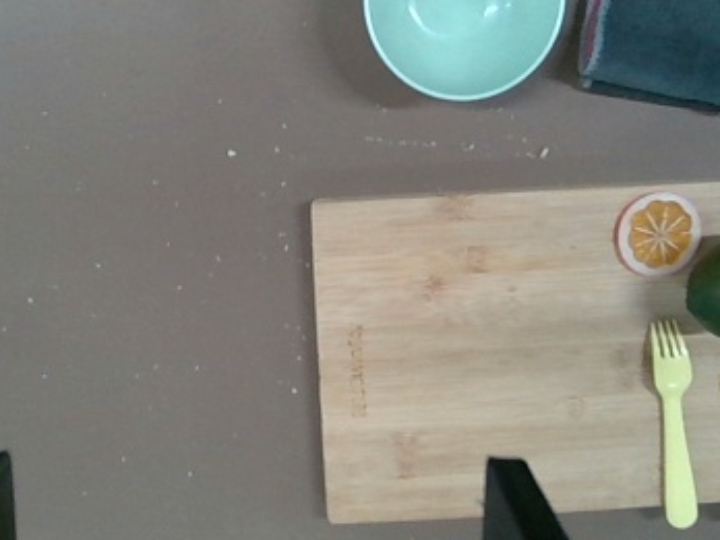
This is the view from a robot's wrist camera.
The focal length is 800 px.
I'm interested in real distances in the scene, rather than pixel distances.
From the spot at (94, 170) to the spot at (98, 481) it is 230 mm.
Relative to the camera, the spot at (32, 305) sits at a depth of 553 mm.
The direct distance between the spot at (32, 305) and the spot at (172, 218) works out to 119 mm.
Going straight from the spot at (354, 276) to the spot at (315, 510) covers 184 mm.
